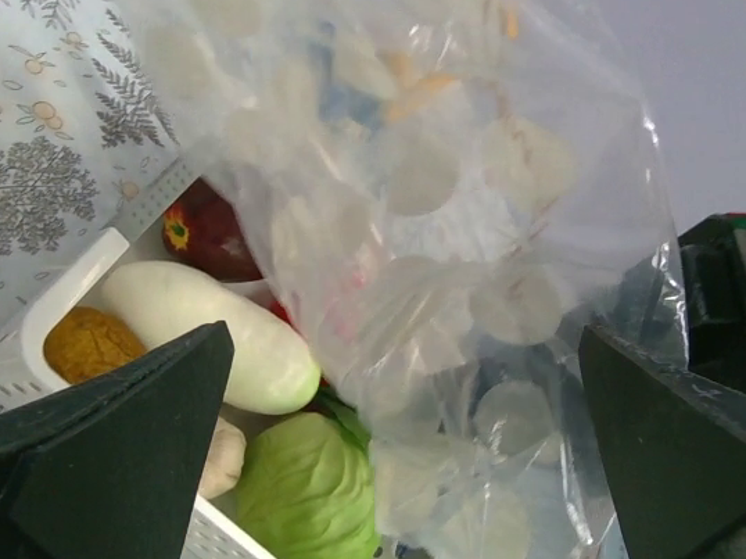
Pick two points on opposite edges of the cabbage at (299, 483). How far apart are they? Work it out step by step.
Physical span: about 9.2 cm
Endpoints: (250, 442), (377, 548)
Apparent span = sqrt((377 - 250)^2 + (548 - 442)^2) = 165 px
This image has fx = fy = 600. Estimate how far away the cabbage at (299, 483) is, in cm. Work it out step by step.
Depth = focal length * physical span / apparent span = 600 * 9.2 / 165 = 33.5 cm
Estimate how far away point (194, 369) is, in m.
0.12
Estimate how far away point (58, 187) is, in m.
0.32
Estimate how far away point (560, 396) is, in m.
0.15
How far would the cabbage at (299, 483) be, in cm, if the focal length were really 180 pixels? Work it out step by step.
Depth = focal length * physical span / apparent span = 180 * 9.2 / 165 = 10.0 cm
